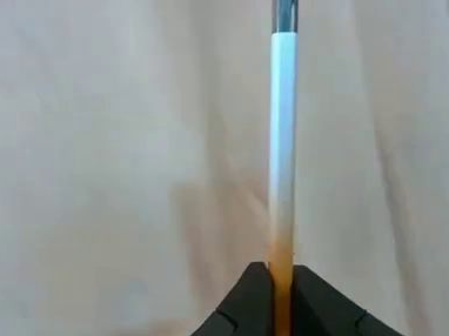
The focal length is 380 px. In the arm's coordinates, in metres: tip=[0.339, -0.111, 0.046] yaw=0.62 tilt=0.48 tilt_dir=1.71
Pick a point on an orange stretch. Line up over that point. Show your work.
Orange stretch: pixel (280, 259)
Going straight down, the gripper lands at: (247, 270)
Offset right in the picture ≈ -0.006 m (as if seen from straight overhead; perspective puts the point's pixel right of the landing spot)
Offset up in the picture ≈ 0.007 m
Picture right, in the arm's axes = (cos(yaw), sin(yaw)) = (cos(0.62), sin(0.62)) = (0.814, 0.581)
Picture up, in the arm's axes = (-sin(yaw), cos(yaw)) = (-0.581, 0.814)
Move = offset right · picture right + offset up · picture up = -0.006 · (0.814, 0.581) + 0.007 · (-0.581, 0.814) = (-0.009, 0.002) m
Target = tip + move = (0.339, -0.111) + (-0.009, 0.002) = (0.330, -0.109) m
Distance to move = √((-0.009)² + 0.002²) = 0.009 m
Lined up before the move (within 0.02 m)? 0.009 < 0.02, so yes
